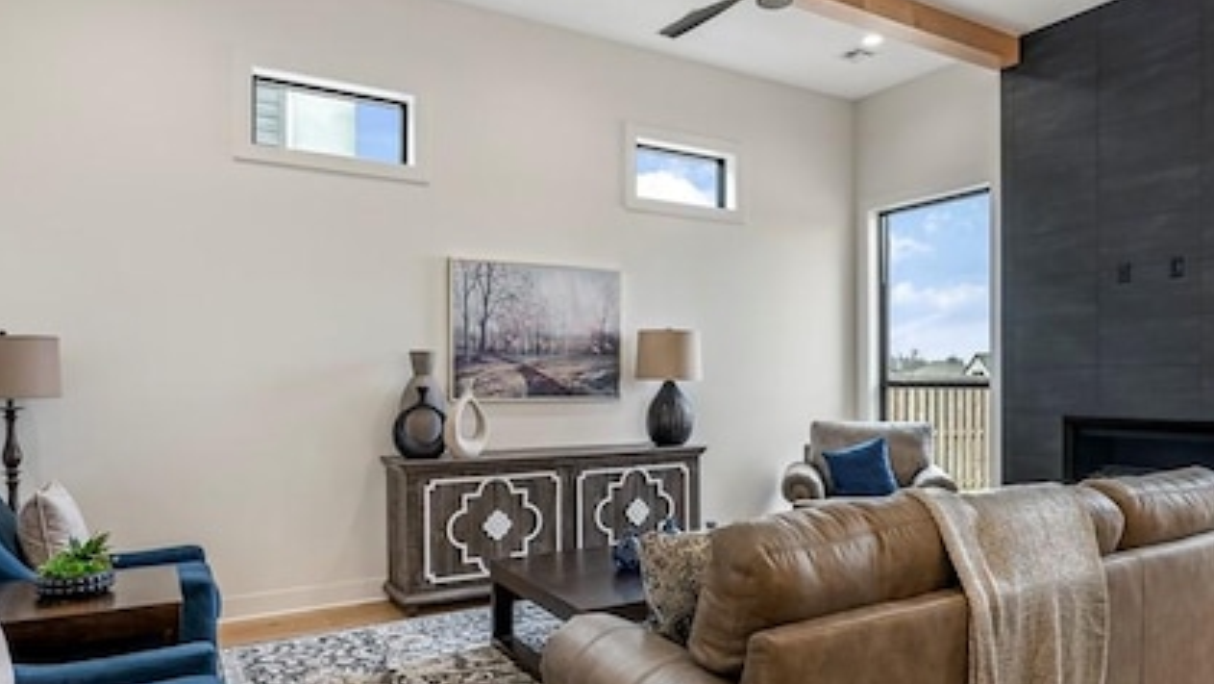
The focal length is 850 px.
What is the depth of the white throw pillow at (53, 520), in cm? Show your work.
Endpoints: (18, 540), (78, 504)
Physical span ≈ 24.8 cm
Span in pixels = √((78 − 18)² + (540 − 504)²) = 70 px
Distance from the camera = focal length × physical span / span in pixels = 850 × 24.8 / 70 = 301.1 cm
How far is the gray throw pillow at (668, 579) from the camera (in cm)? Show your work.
Endpoints: (677, 530), (677, 643)
Physical span ≈ 27.3 cm
Span in pixels = 643 − 530 = 113 px
Distance from the camera = focal length × physical span / span in pixels = 850 × 27.3 / 113 = 205.4 cm
